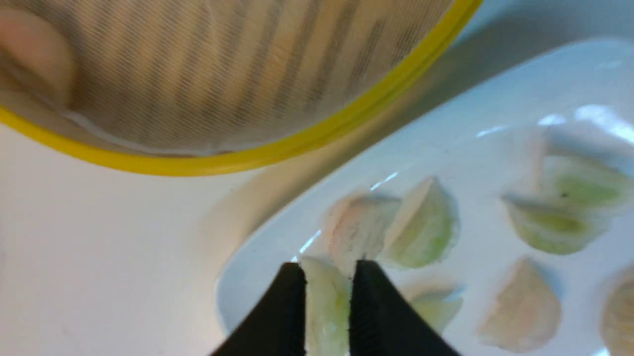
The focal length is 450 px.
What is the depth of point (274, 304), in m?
0.091
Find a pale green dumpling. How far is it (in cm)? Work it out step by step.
Pixel: (423, 243)
Edges: (407, 267), (450, 196)
Apparent size = √((450 − 407)² + (267 − 196)²) = 83 px
Actual size ≈ 4.0 cm
Depth = focal length × actual size ÷ apparent size = 450 × 4.0 ÷ 83 = 21.7 cm
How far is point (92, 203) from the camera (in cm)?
23.4
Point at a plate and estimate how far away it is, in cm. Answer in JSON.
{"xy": [562, 97], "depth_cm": 18.4}
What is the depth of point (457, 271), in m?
0.219
